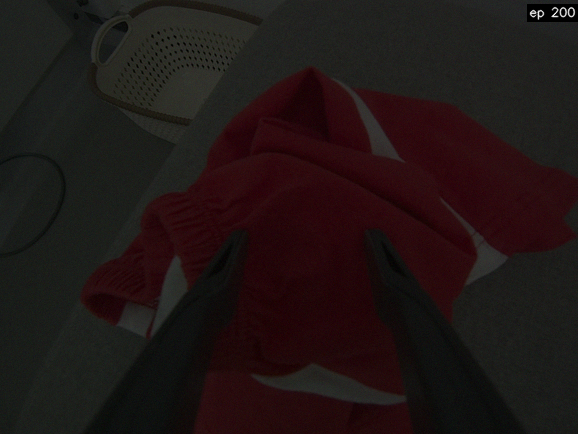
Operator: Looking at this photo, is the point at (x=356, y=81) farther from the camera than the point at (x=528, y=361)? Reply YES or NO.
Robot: YES
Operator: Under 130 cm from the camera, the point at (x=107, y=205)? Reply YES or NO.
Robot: YES
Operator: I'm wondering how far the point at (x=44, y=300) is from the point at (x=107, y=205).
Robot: They're about 18.8 cm apart.
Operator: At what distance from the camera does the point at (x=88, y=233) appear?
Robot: I'd say 53.9 cm.
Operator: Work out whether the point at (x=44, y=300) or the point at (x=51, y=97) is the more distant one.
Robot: Looks like the point at (x=51, y=97).
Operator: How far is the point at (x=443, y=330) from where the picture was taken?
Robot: About 6.6 cm.
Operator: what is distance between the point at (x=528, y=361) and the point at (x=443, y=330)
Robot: approx 10.4 cm
